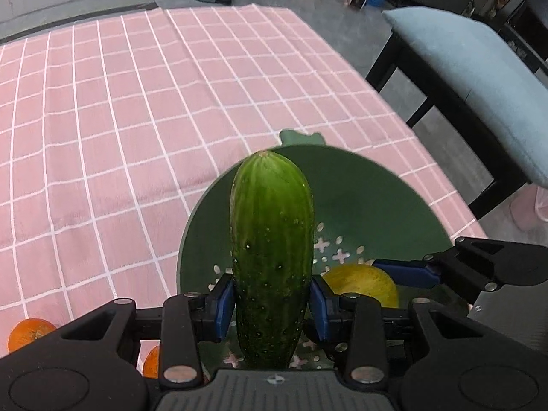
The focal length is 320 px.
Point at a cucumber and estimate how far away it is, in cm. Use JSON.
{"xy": [272, 203], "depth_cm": 10.5}
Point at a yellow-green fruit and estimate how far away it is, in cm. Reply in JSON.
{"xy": [345, 278], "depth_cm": 19.9}
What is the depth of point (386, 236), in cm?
25.2
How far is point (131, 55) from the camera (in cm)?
33.6
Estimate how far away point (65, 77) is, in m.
0.290
